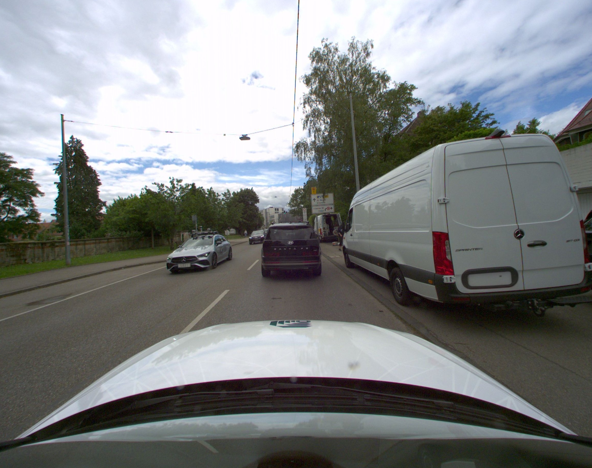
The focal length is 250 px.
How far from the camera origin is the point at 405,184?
431cm

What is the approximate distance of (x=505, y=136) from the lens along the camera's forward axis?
3.48m

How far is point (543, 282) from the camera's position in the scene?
3391mm

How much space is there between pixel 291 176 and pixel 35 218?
152 ft

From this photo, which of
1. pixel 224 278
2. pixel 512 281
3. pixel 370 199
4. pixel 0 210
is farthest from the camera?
pixel 0 210

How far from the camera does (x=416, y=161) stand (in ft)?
13.1

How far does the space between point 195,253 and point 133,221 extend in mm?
18061

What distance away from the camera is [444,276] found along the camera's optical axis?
3.39 metres

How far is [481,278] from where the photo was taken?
3.37 metres

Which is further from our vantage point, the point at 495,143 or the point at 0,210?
the point at 0,210

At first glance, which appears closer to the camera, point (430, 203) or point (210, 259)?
point (430, 203)

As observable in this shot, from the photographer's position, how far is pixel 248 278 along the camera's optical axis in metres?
7.69

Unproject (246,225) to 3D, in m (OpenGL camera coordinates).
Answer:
(-11.79, 1.94, -57.65)

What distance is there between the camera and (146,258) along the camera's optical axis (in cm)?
1610

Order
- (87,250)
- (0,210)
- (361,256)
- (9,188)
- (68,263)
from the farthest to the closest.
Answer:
(0,210), (9,188), (87,250), (68,263), (361,256)

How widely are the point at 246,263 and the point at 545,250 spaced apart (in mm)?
9556

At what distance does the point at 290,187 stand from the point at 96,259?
1913 centimetres

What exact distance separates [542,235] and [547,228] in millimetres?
123

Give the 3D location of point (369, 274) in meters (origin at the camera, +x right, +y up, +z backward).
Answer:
(2.20, -1.19, -7.67)

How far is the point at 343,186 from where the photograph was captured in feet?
62.3

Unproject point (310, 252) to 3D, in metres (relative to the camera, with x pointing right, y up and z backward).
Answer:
(0.39, -0.52, -7.32)

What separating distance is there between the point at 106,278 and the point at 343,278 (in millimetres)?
9524

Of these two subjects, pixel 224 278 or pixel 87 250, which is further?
pixel 87 250
